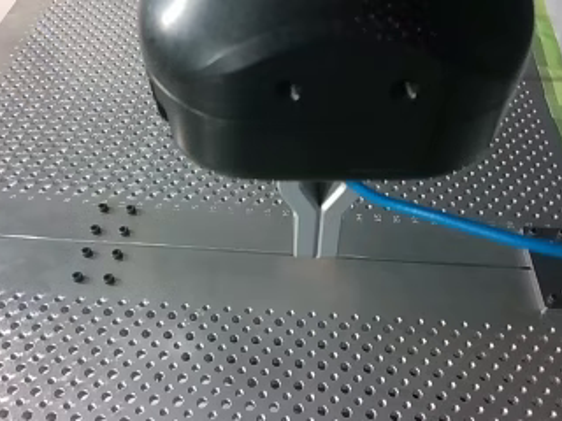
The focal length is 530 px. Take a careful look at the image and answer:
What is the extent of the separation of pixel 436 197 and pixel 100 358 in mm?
386

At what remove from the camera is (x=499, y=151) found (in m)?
0.649

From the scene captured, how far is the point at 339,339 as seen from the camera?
0.481 m

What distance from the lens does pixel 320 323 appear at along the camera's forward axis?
1.613ft

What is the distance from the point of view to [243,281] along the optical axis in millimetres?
520

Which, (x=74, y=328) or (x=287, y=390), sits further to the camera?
(x=74, y=328)

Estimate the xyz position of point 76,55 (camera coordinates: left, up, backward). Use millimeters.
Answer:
(290, 220, -765)

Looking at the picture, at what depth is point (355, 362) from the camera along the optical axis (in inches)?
18.39

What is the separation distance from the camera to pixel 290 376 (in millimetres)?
458

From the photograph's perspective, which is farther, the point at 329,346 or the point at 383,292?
the point at 383,292

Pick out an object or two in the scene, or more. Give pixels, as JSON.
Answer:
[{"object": "blue cable", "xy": [459, 225]}]

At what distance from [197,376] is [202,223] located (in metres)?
0.171

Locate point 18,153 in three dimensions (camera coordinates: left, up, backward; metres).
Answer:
(0.309, 0.067, -0.631)

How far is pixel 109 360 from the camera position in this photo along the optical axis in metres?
0.463

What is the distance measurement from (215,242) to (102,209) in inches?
5.15

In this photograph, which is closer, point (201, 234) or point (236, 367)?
point (236, 367)

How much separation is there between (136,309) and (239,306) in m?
0.097

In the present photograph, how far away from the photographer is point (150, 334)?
0.480 metres
